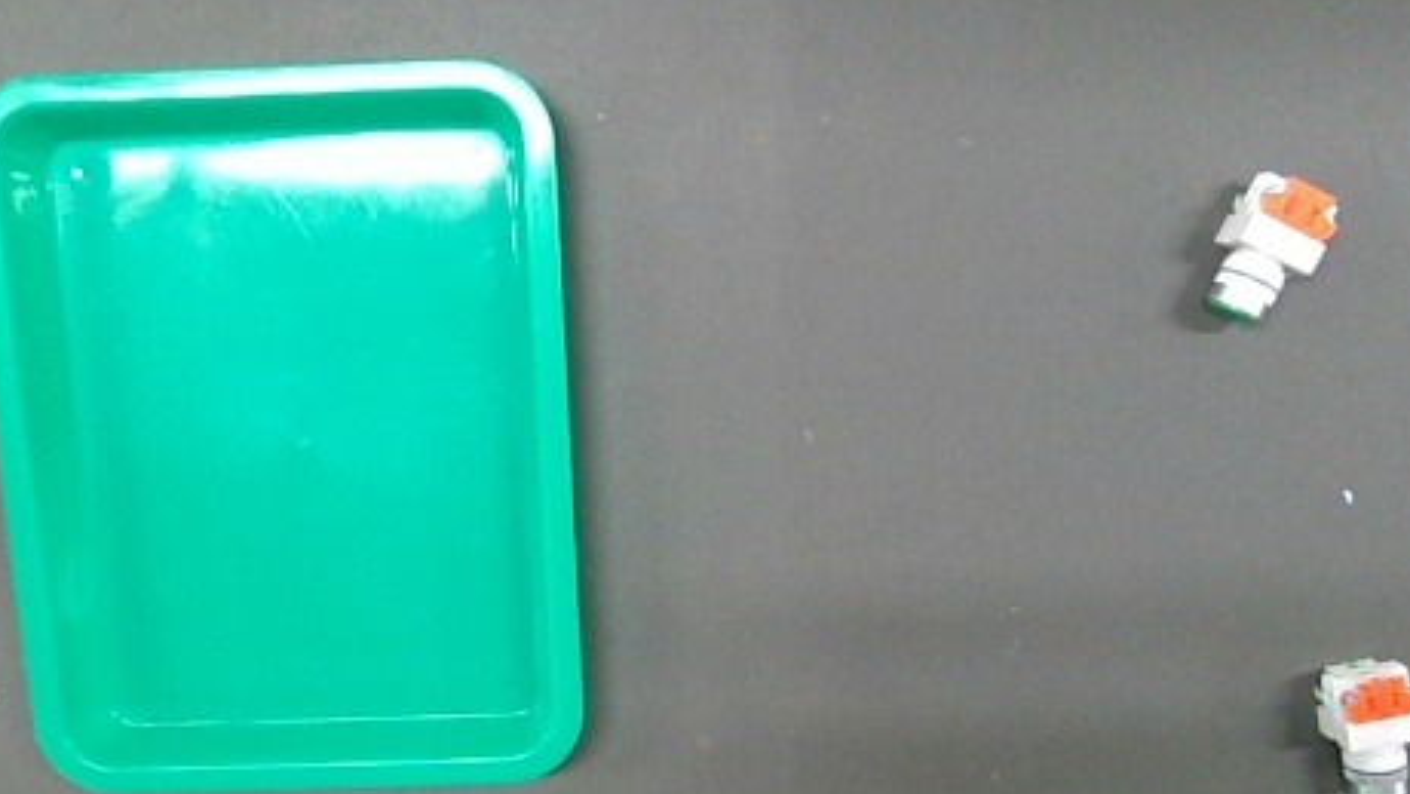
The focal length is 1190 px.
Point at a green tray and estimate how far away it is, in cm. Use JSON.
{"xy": [274, 286], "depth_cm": 55.8}
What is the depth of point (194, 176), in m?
0.55
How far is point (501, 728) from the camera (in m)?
0.58
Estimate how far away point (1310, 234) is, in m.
0.52
